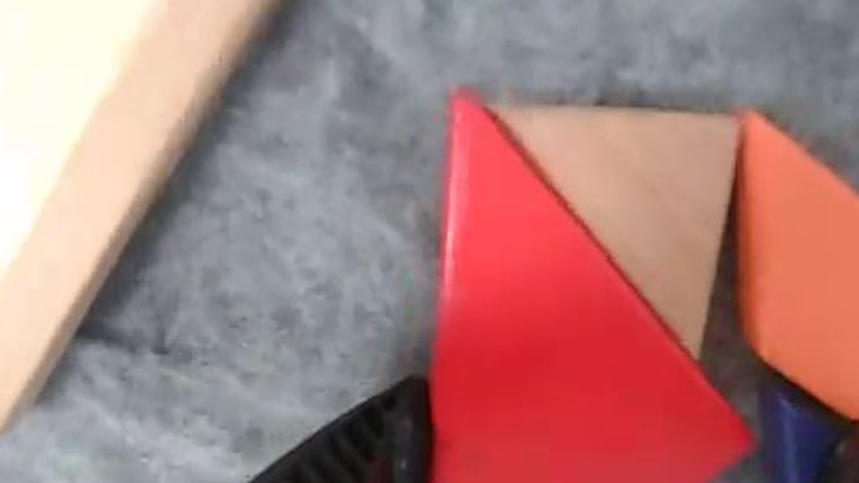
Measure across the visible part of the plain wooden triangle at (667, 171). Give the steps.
Physical span ~ 2.3 cm
Opposite edges: (593, 232), (734, 118)
Span in pixels = sqrt((734 - 593)**2 + (232 - 118)**2) = 181 px
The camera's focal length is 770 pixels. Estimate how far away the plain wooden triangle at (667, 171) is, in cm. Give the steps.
Depth = focal length * physical span / span in pixels = 770 * 2.3 / 181 = 9.8 cm
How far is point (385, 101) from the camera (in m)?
0.104
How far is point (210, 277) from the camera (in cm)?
11.2
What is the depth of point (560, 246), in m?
0.101
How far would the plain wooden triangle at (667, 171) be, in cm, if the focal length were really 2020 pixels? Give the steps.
Depth = focal length * physical span / span in pixels = 2020 * 2.3 / 181 = 25.7 cm
